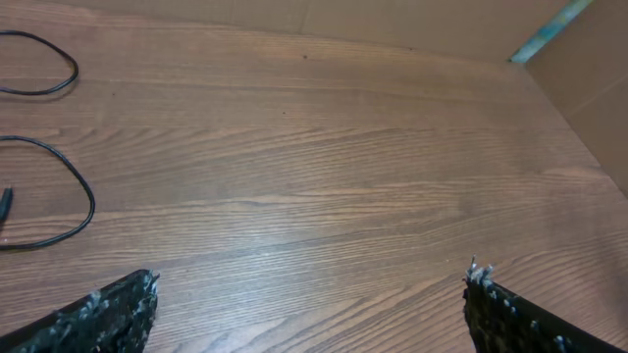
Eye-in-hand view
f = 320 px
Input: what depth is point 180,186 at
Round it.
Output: 42 cm.
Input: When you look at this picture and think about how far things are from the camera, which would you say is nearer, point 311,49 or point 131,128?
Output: Point 131,128.
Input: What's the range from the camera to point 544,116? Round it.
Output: 86 cm.
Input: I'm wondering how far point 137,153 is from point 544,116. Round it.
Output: 97 cm.
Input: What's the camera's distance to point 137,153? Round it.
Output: 42 cm.
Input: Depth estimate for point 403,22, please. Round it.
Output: 73 cm.
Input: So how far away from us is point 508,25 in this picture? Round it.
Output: 83 cm.
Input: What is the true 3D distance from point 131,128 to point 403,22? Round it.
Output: 62 cm.
